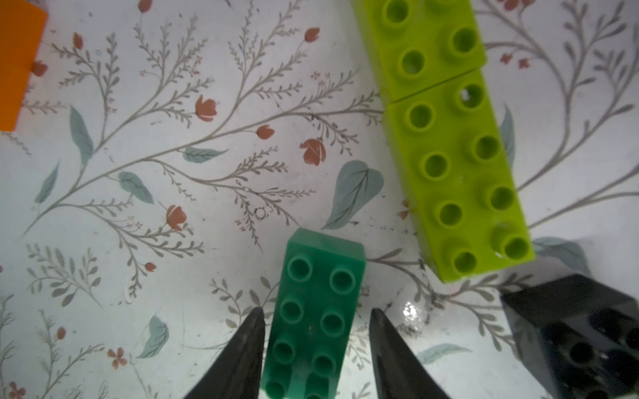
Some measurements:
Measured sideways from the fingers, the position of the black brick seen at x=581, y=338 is three inches to the right.
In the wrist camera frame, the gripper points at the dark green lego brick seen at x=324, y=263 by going up.
